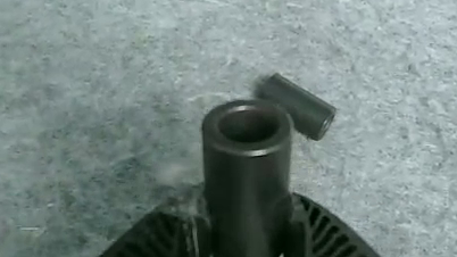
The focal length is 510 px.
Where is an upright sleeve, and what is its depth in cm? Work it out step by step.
Position in the image: (246, 162)
Opposite edges: (204, 184), (289, 184)
Size in pixels = 289 - 204 = 85 px
Real size ≈ 1.7 cm
Distance from the camera = focal length × real size / size in pixels = 510 × 1.7 / 85 = 10.2 cm
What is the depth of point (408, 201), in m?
0.23
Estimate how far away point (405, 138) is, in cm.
25.1
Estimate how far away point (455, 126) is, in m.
0.26
